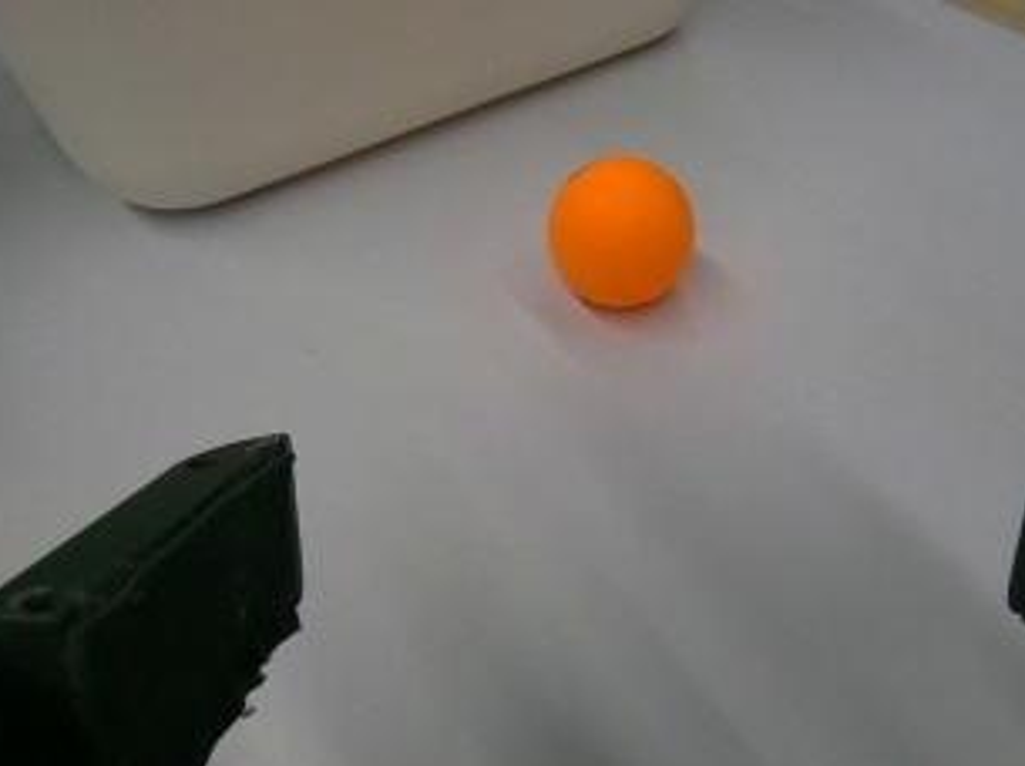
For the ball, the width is 1.5 in.
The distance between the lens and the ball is 7.3 in.
